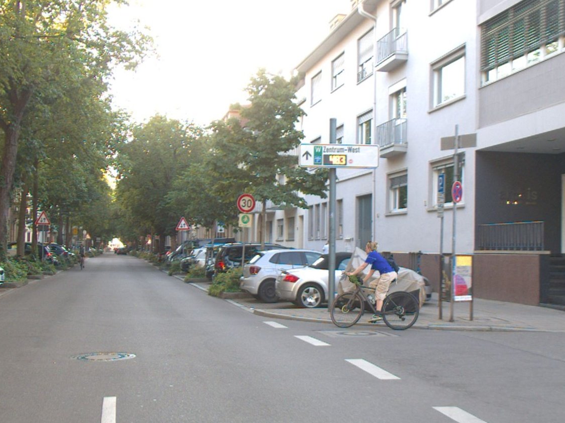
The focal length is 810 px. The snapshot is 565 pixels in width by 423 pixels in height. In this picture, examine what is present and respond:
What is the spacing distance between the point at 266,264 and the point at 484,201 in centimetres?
643

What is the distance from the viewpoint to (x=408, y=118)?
2855 centimetres

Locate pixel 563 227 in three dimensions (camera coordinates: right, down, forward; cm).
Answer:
(798, 44, 2314)

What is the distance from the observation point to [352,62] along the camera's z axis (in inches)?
1413

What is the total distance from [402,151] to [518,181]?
5.85 meters

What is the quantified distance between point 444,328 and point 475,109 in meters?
9.65

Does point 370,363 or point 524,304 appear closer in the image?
point 370,363

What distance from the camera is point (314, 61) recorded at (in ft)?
135

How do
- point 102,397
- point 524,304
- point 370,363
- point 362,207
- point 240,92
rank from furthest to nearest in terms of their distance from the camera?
point 362,207 → point 240,92 → point 524,304 → point 370,363 → point 102,397

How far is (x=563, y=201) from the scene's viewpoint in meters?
23.2

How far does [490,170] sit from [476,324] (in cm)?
817

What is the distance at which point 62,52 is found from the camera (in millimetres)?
23581

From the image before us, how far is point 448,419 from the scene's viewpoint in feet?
23.5

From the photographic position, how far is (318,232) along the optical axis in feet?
136

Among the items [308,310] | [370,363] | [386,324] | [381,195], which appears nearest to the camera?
[370,363]

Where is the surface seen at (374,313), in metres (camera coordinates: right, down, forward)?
(1.73, 1.82, 15.18)

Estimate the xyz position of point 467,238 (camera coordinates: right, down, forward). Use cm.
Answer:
(537, 75, 2357)

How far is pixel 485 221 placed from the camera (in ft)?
75.7

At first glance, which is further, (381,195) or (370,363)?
(381,195)

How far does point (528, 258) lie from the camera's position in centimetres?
2010

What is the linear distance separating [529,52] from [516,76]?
767 millimetres

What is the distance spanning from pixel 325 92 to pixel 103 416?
34199mm
